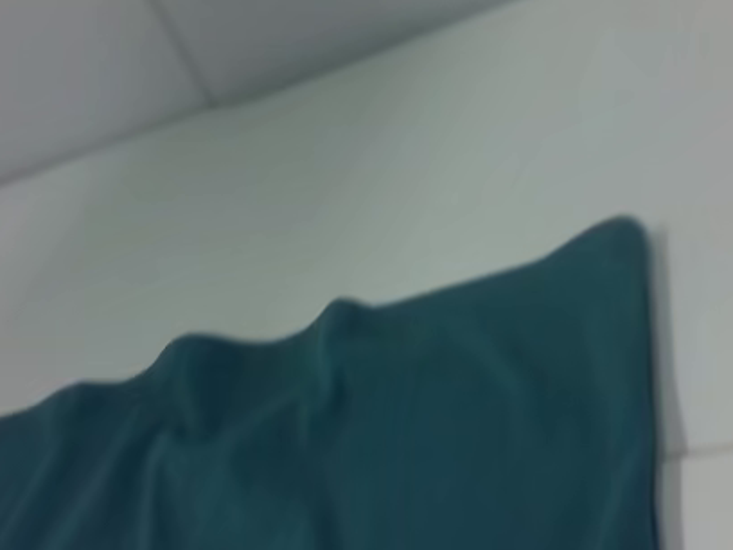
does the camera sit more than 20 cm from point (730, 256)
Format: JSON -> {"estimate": true}
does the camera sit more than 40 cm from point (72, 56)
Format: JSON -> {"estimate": true}
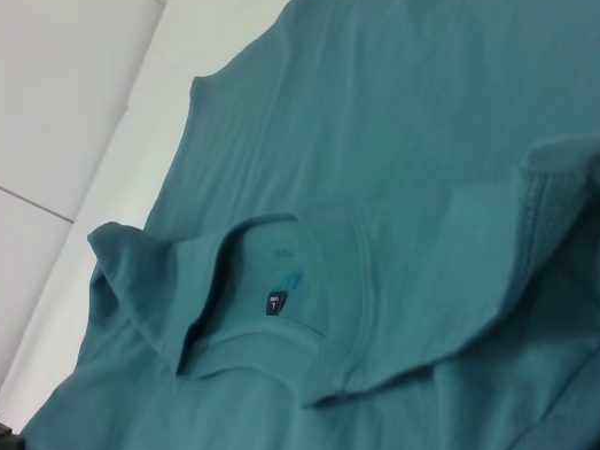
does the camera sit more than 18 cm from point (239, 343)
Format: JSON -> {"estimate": true}
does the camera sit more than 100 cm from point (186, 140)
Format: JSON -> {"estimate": false}
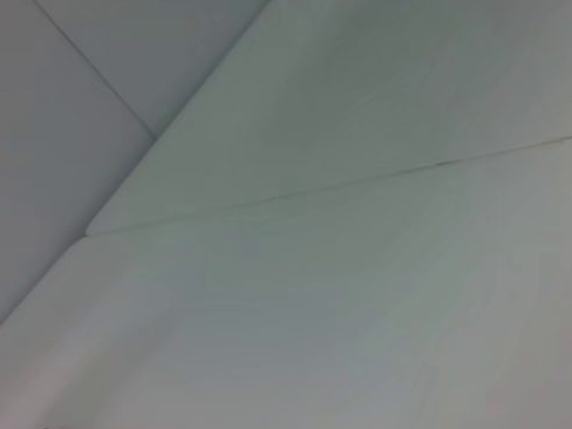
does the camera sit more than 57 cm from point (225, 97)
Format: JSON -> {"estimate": true}
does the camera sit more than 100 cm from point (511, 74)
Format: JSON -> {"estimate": false}
